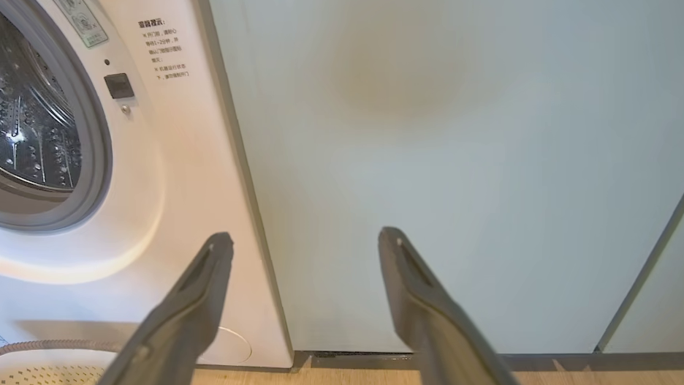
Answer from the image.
### Estimate how far pixel <329, 321> lies from the pale green cabinet @ <462, 114> in the physical scene.
314 mm.

### checking depth order, pixel <603, 307> or the pale green cabinet @ <462, 114> nearer the camera?
The pale green cabinet @ <462, 114>.

### How much distance separates the camera from pixel <126, 132>?
339 mm.

### In the actual world, pixel <603, 307> is how far from pixel <381, 129>?
363 mm.

### What is the depth value of pixel <503, 227>?
381 mm.

### which one is more distant pixel <329, 321> or pixel <458, 66>
Pixel <329, 321>.

### How far does pixel <458, 66> sit from pixel <503, 227>?
178 mm.

